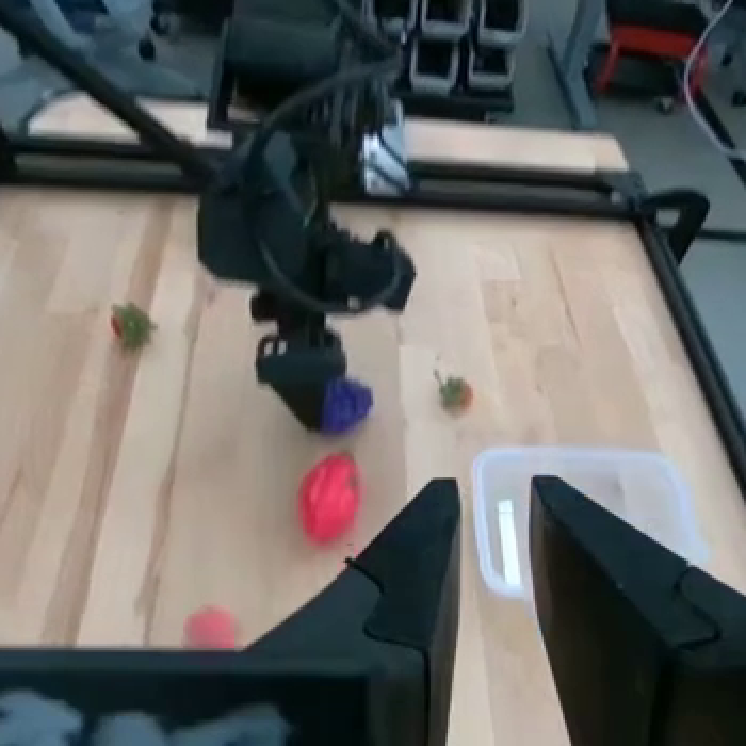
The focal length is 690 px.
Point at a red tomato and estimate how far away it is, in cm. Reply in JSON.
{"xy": [329, 489], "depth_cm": 51.6}
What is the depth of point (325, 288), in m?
0.474
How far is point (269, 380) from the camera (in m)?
0.437
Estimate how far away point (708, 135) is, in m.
2.767
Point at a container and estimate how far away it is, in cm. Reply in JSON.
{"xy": [627, 480], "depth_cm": 60.7}
